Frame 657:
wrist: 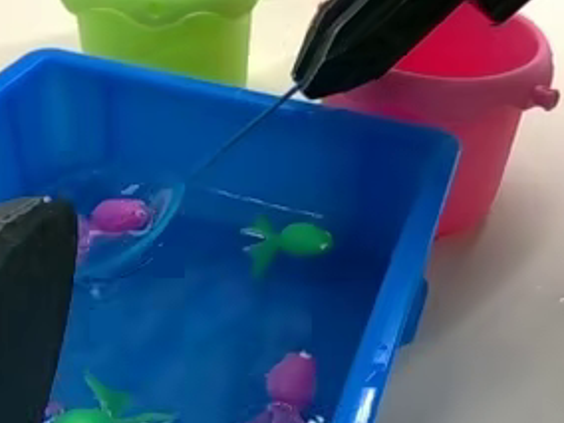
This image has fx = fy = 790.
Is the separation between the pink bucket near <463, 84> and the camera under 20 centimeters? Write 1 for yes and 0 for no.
0
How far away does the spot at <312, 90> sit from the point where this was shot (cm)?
about 30.8 centimeters
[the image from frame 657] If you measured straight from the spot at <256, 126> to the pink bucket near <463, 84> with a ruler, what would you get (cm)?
about 8.7 centimeters
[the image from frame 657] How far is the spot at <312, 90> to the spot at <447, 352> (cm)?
about 12.1 centimeters
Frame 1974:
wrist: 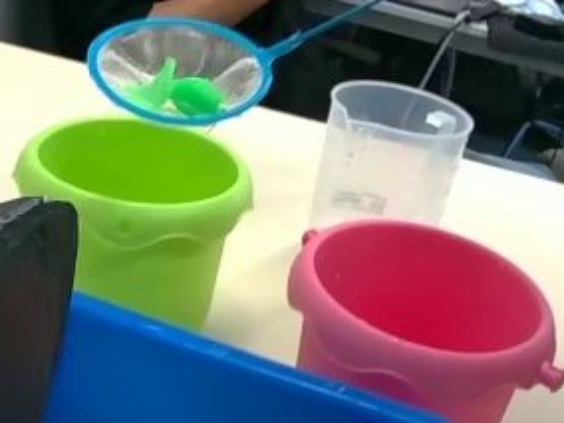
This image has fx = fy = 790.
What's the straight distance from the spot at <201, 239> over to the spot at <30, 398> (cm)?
about 30.4 centimeters
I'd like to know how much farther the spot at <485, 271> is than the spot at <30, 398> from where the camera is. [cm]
about 30.2 centimeters
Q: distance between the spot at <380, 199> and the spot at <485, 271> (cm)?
about 16.7 centimeters
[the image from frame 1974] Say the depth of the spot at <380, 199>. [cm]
about 54.5 centimeters
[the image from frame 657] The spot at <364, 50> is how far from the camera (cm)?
about 29.5 centimeters
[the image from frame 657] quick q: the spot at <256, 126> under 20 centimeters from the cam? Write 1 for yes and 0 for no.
0
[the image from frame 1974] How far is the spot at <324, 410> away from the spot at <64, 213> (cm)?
about 20.7 centimeters
